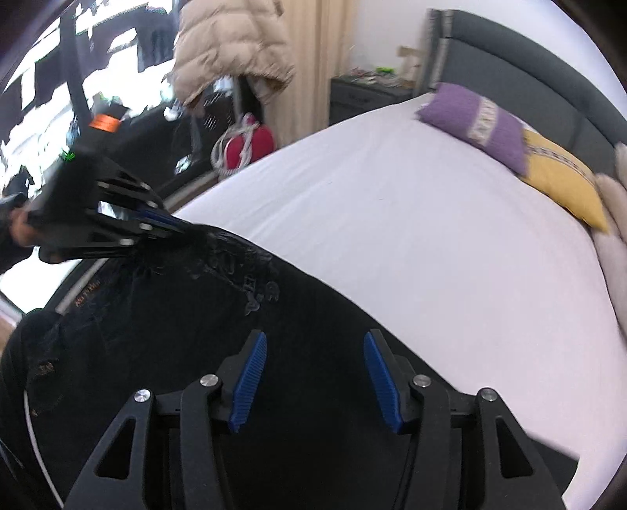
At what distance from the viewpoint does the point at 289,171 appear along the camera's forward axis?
12.99 inches

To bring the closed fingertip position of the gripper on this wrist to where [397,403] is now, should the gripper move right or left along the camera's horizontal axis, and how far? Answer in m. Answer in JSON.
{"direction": "right", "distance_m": 0.026}

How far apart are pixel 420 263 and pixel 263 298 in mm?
168

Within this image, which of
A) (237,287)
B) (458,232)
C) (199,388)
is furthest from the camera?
(458,232)

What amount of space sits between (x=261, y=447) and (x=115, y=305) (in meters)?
0.19

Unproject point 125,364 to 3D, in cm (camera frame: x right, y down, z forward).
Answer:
(-16.2, 8.0, 15.0)

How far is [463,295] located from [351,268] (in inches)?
5.00

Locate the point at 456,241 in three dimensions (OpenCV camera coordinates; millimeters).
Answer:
(180, -38, 271)

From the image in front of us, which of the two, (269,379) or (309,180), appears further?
(309,180)

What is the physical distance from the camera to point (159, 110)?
0.84 m

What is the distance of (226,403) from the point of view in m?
0.07

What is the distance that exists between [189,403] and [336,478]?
124 millimetres

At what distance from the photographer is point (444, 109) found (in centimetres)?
50.8

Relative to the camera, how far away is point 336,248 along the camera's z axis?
9.79 inches

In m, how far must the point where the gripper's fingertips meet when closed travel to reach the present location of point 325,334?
0.05

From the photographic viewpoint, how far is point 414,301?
0.22m

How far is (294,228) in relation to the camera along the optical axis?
10.27 inches

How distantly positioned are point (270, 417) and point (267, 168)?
0.32m

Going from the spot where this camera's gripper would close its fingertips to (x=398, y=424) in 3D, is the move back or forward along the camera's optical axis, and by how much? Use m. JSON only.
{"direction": "back", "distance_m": 0.068}

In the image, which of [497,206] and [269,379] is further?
[497,206]

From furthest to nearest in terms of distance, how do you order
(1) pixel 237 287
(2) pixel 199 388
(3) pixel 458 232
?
(3) pixel 458 232 → (1) pixel 237 287 → (2) pixel 199 388

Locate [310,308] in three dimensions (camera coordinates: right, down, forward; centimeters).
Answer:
(-0.3, 2.8, 18.7)

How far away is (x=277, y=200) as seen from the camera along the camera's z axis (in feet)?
0.95

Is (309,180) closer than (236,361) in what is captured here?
No

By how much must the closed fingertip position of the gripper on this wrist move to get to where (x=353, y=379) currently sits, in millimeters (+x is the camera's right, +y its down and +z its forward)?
(26, 41, 32)

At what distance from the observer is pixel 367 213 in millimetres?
285

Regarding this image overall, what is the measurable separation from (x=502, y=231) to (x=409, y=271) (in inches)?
8.30
